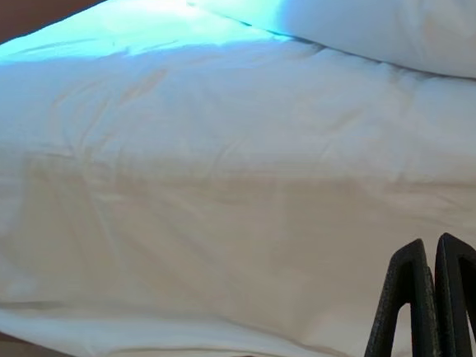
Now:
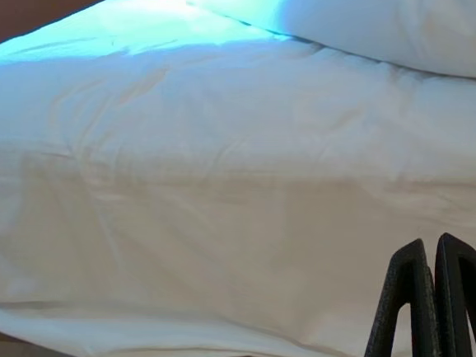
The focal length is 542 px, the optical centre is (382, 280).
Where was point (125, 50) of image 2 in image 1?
[126, 51]
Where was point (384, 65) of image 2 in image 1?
[384, 66]
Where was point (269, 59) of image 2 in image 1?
[270, 60]
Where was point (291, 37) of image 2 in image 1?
[292, 38]
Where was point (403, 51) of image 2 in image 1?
[403, 52]
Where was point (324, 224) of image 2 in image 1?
[325, 225]
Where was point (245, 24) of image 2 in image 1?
[246, 24]
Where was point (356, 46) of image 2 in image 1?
[356, 47]
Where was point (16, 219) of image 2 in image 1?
[16, 220]
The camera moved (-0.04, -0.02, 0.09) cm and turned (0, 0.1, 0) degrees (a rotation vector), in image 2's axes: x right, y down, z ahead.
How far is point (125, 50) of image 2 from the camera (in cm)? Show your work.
In image 1: (126, 51)
Lens distortion: small
With the camera's turn undone = (126, 51) rotated by (0, -0.1, 0) degrees = (125, 51)
Shift in y = 51 - 50 = 1 px, too small to triangulate
Depth: about 70.2 cm
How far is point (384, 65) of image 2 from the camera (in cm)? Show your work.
In image 1: (384, 66)
Lens distortion: small
With the camera's turn undone = (384, 66) rotated by (0, -0.1, 0) degrees = (383, 66)
Shift in x = 383 - 384 = -1 px, too small to triangulate
Depth: about 60.6 cm
